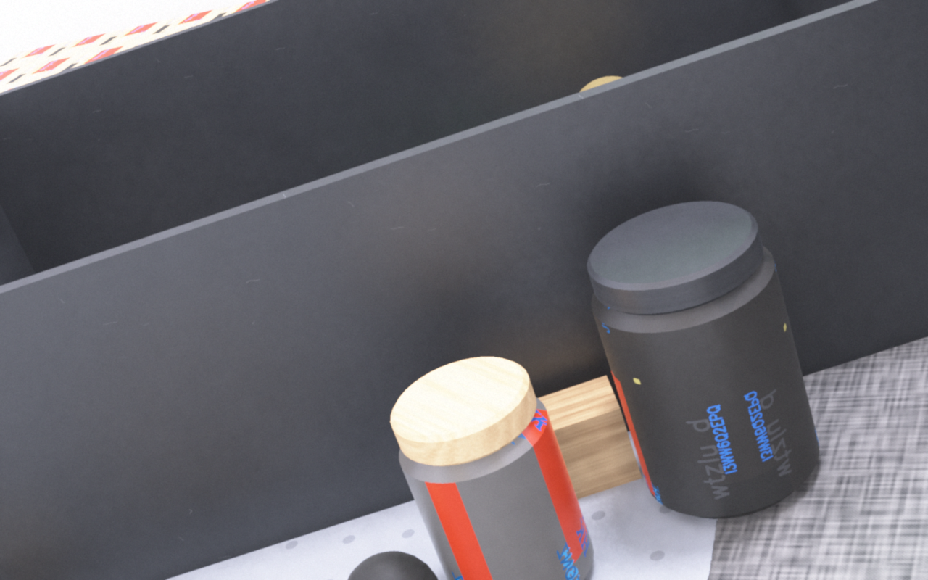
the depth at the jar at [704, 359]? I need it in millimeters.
561

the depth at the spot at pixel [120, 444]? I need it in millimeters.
665

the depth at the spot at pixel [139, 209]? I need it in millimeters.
1029

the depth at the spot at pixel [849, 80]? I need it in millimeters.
619

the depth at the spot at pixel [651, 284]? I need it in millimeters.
554

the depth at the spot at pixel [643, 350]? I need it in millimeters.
567

